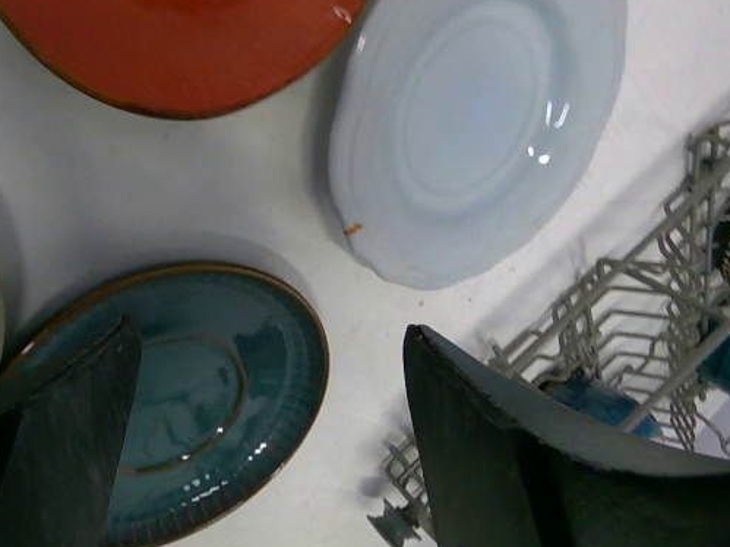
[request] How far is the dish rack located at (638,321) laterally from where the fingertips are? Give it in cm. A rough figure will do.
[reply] Right: 26 cm
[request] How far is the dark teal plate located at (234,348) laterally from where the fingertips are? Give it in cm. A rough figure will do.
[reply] Left: 2 cm
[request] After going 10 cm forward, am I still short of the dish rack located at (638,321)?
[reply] Yes
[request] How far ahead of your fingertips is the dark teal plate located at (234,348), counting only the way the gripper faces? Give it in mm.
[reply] 39 mm
